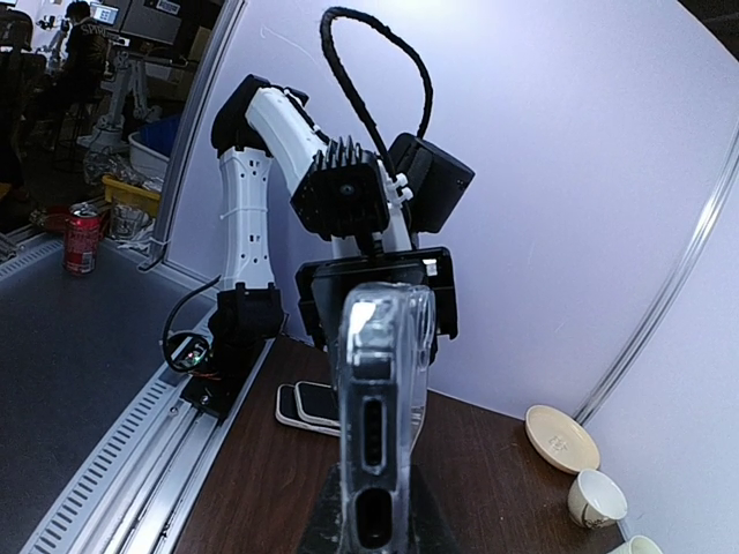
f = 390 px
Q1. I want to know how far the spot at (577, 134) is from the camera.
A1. The spot at (577, 134) sits about 605 millimetres away.

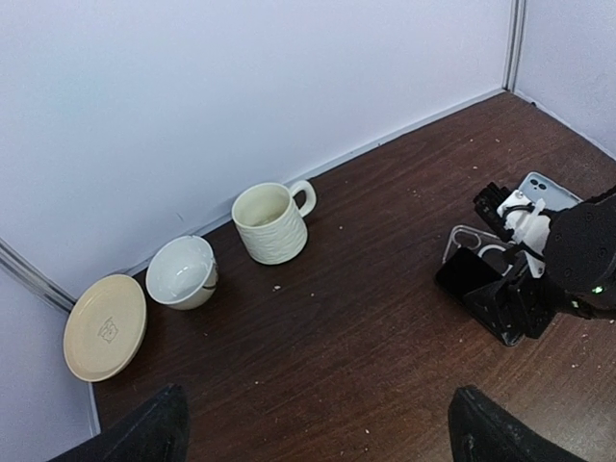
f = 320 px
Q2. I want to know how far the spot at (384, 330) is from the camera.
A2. The spot at (384, 330) sits about 400 millimetres away.

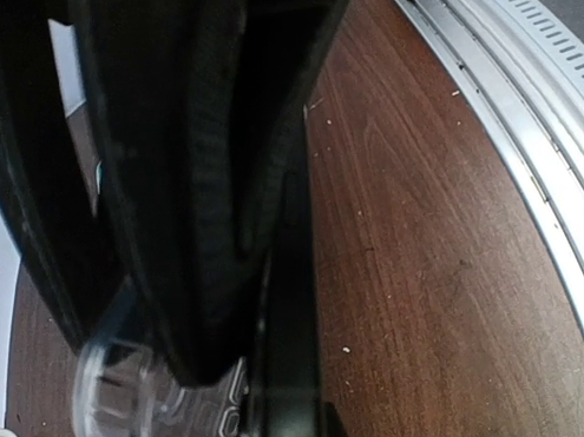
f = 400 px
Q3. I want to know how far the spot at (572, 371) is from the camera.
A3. The spot at (572, 371) sits about 189 millimetres away.

